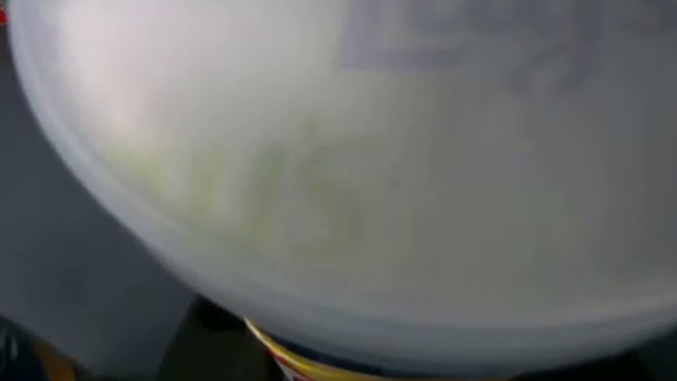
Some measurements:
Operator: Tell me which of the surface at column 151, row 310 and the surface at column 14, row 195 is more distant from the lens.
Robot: the surface at column 14, row 195
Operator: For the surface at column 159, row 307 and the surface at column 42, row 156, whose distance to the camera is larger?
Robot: the surface at column 42, row 156
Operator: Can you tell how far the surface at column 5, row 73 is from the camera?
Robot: about 15.0 inches
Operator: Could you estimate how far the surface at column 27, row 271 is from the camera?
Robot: about 11.1 inches
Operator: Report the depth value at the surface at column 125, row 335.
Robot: about 10.4 inches
